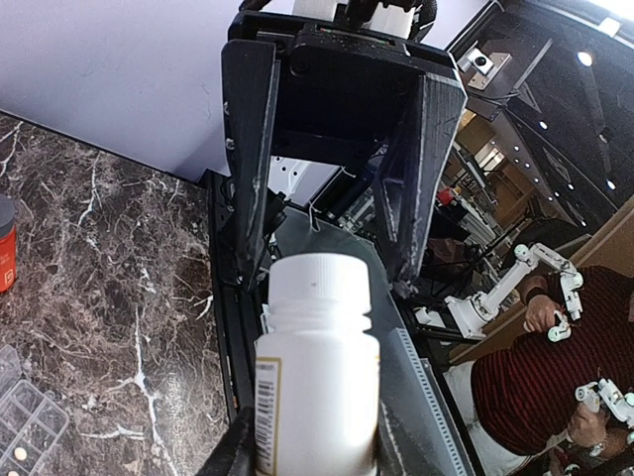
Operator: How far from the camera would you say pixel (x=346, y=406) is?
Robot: 0.071 m
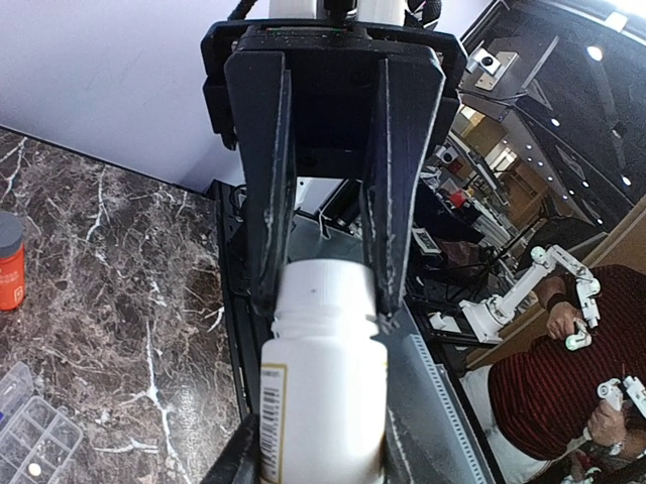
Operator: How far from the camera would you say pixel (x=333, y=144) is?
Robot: 0.140 m
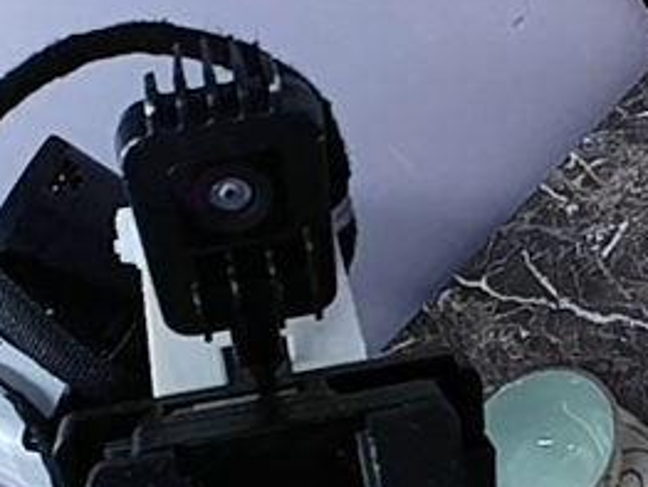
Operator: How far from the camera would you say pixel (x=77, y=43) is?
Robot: 0.158 m
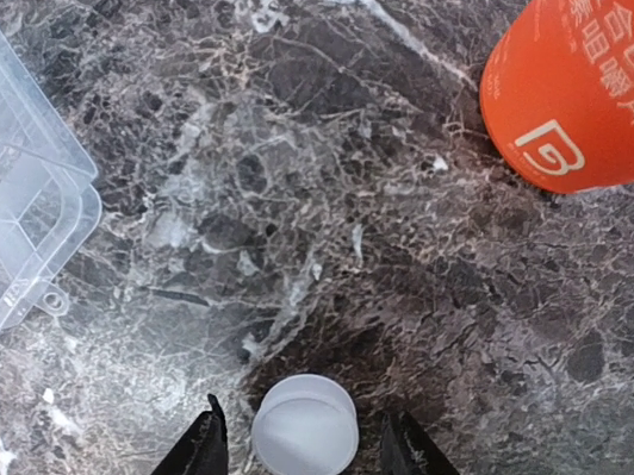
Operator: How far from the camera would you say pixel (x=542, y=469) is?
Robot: 0.107 m
